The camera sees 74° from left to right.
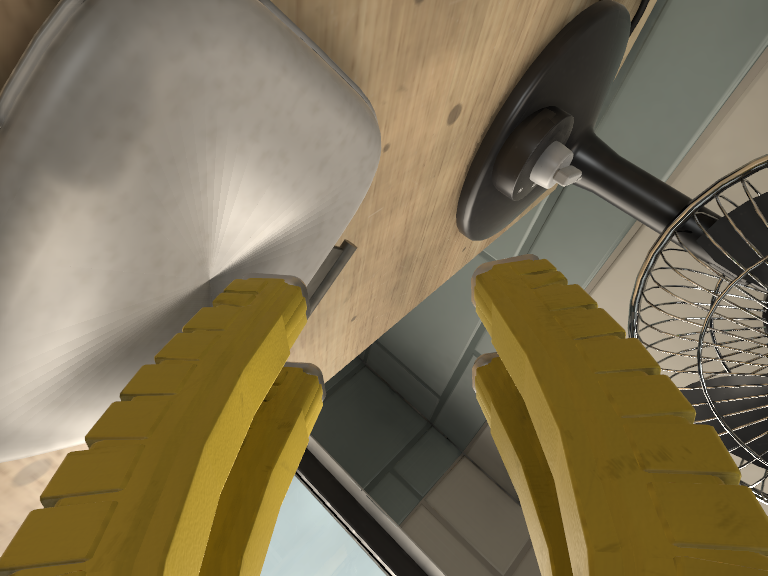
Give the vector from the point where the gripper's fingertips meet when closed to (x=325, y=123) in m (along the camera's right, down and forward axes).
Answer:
(-0.022, -0.071, 0.026)

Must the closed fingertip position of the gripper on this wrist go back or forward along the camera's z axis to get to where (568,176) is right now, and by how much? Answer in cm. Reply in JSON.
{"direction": "forward", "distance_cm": 20.3}

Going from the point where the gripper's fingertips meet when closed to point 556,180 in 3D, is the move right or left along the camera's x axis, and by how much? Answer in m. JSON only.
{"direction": "right", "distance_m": 0.117}

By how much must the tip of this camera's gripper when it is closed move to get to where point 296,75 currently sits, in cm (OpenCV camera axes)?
(-2.8, -7.8, 0.3)

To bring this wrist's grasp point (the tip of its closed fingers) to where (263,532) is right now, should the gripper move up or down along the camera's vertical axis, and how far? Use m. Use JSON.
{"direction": "down", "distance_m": 0.038}

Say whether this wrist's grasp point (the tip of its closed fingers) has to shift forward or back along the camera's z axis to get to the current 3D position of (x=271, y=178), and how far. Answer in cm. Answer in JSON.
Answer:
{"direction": "forward", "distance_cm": 2.3}

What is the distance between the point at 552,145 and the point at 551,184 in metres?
0.028

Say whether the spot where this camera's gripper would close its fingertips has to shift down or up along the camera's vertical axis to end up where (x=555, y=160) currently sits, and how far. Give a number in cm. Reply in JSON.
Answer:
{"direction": "up", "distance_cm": 10.4}

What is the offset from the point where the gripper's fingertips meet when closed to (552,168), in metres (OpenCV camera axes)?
(0.114, -0.098, 0.207)

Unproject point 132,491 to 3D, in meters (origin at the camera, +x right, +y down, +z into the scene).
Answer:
(-0.038, 0.031, 0.077)

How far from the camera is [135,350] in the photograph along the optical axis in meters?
0.171

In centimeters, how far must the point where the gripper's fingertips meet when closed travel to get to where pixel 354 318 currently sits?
24.5

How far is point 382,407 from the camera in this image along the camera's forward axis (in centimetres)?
124.2

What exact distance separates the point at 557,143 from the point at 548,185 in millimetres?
29

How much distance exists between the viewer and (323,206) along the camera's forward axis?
0.204 m

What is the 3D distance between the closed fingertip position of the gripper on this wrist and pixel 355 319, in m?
0.248

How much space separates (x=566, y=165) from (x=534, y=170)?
0.025 meters

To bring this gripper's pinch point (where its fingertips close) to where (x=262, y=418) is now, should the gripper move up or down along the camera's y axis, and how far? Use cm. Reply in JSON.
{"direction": "down", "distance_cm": 1.9}

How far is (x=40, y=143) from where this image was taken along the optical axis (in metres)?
0.110

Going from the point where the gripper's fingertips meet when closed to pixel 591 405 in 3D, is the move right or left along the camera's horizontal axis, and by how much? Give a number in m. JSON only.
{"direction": "right", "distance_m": 0.032}
